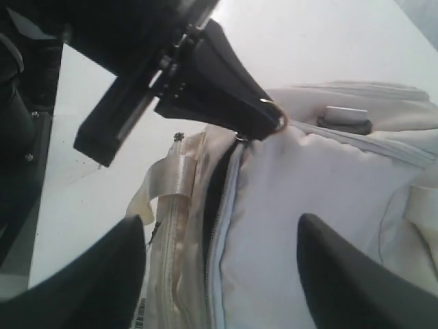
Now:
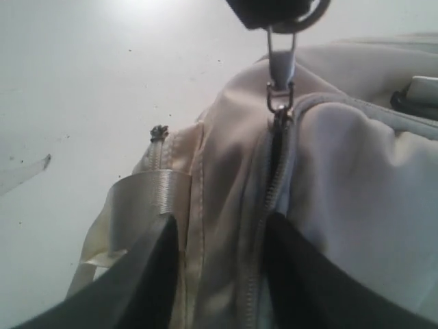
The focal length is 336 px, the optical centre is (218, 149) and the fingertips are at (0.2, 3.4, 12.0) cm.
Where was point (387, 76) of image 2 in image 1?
[313, 106]
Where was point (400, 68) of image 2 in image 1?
[321, 102]
